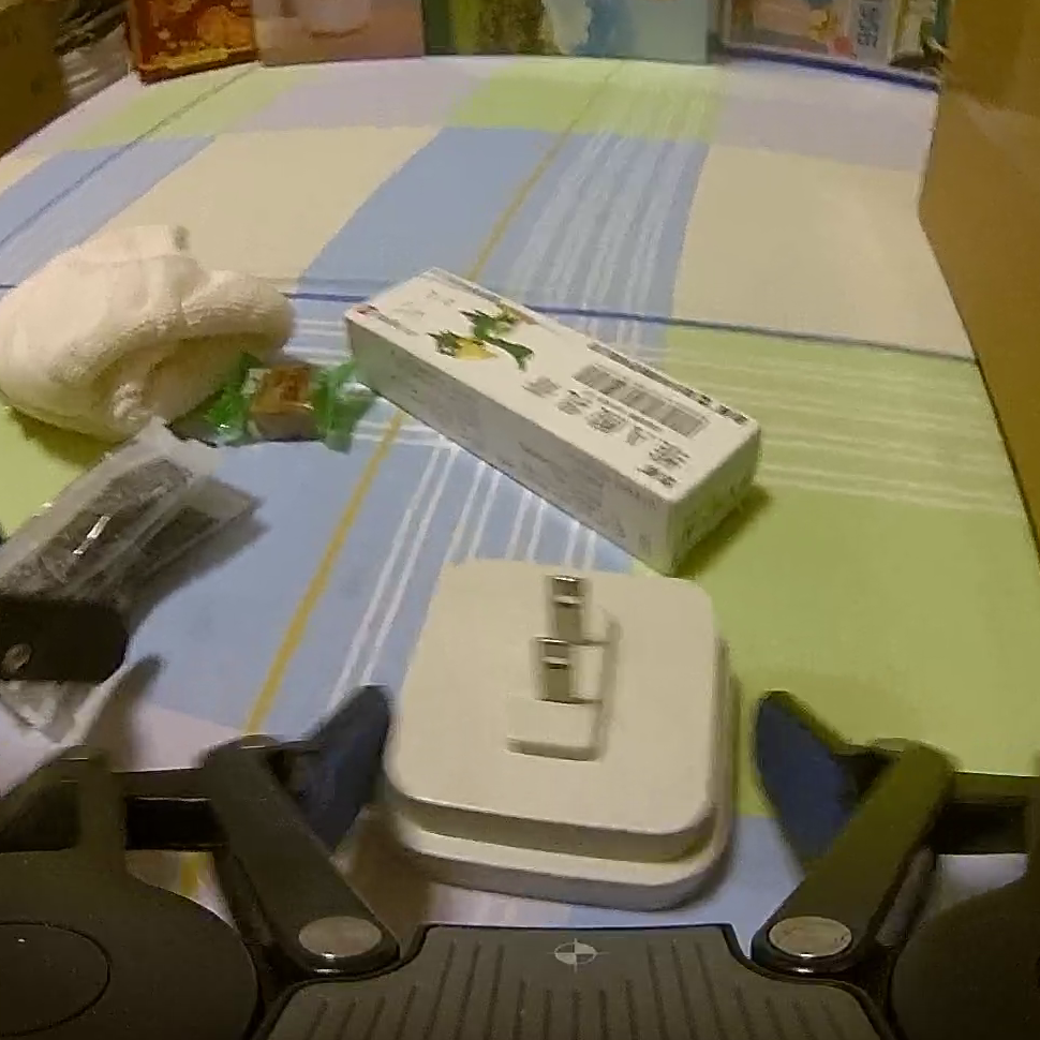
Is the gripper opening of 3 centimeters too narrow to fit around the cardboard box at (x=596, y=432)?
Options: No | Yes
Yes
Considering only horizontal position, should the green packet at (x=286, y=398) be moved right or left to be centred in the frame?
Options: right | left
right
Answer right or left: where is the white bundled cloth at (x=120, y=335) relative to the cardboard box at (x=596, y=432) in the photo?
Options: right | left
left
